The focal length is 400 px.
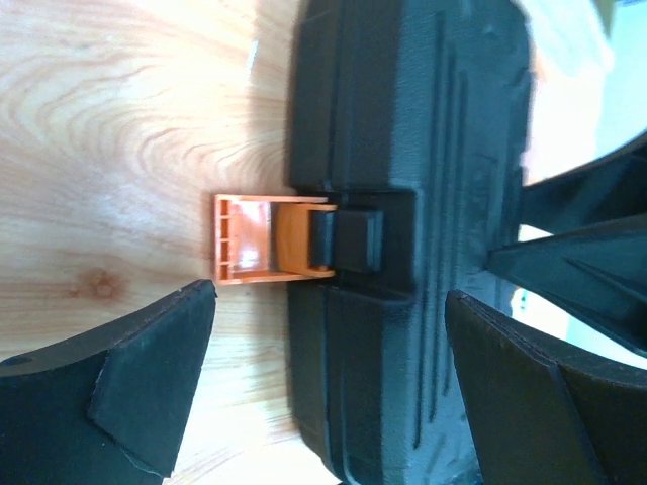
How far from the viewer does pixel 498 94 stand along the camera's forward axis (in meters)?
0.19

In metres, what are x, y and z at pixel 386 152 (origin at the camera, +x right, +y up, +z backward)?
(0.020, 0.034, -0.142)

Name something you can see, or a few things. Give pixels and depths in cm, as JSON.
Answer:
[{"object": "orange latch", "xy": [265, 239], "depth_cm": 17.2}]

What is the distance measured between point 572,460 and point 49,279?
143 millimetres

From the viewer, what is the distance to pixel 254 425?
18.8cm

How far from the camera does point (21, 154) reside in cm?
11.3

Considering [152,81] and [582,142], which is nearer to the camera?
[152,81]

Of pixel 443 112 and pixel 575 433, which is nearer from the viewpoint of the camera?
pixel 575 433

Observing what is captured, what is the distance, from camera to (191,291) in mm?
132

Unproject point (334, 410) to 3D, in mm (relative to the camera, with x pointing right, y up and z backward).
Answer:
(2, -73, -175)

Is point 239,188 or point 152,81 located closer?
point 152,81

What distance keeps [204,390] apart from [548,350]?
13.4 cm

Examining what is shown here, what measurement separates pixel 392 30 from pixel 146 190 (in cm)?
10.5

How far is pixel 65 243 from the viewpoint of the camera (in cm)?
12.3

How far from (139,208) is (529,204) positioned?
226 millimetres

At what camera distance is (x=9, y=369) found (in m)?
0.07

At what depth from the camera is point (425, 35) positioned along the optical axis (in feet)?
0.47

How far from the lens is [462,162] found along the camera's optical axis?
17.0 centimetres
